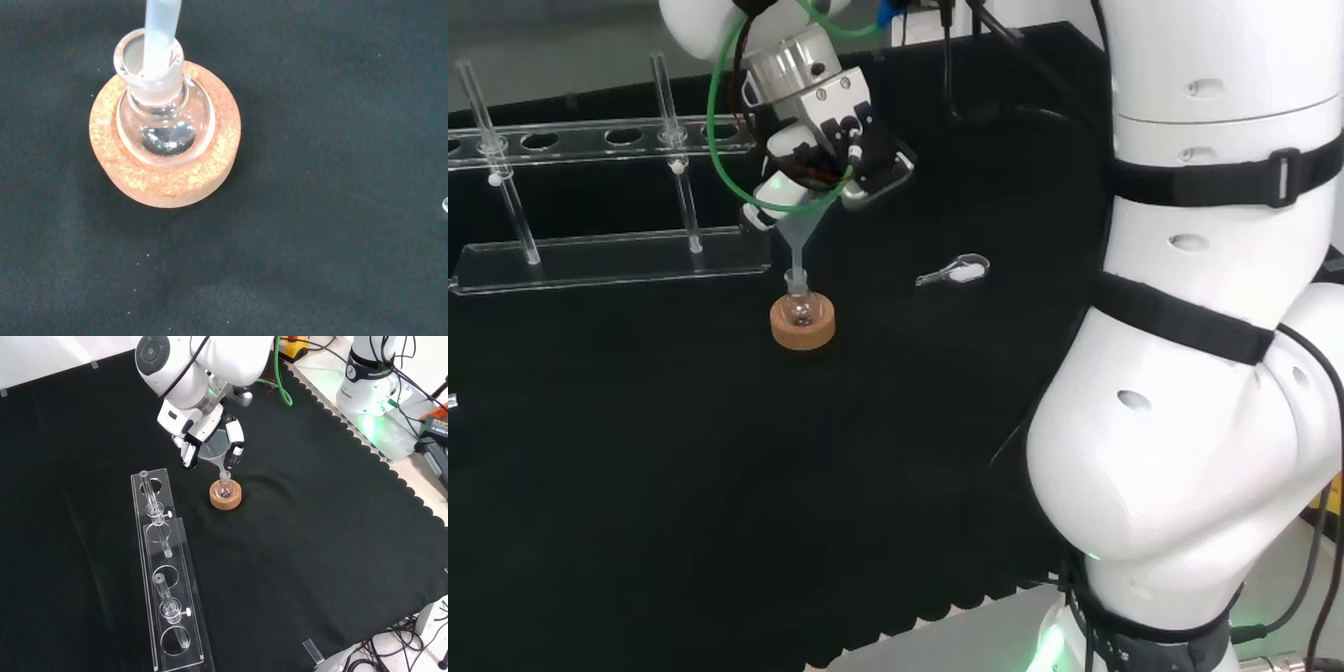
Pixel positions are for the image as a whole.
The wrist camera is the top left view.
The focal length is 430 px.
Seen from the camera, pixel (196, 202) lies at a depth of 24 centimeters.
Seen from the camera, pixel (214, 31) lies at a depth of 28 centimeters.
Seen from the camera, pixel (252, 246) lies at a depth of 24 centimeters.
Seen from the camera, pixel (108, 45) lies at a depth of 27 centimeters.
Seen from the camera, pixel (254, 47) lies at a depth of 28 centimeters.
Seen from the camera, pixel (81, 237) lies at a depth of 23 centimeters.
